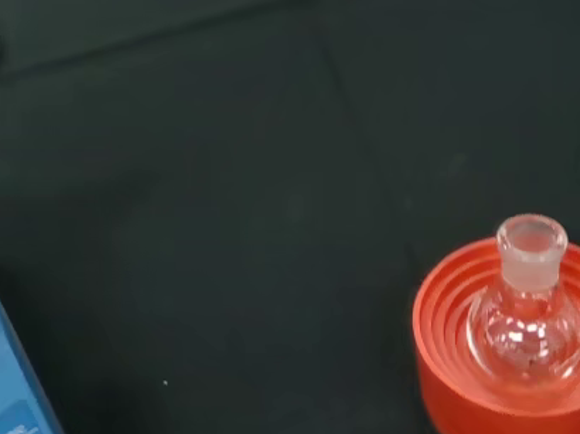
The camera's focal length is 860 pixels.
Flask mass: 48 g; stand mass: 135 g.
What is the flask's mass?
48 g
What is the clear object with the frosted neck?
It is a round-bottom glass flask.
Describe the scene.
A clear glass flask sits in a red-orange ribbed stand at the lower right of a dark surface. Part of a blue object shows at the lower left edge. The rest of the surface is mostly empty.
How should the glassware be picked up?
Gently, by the neck.
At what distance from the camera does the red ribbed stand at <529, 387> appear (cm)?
36.3 cm
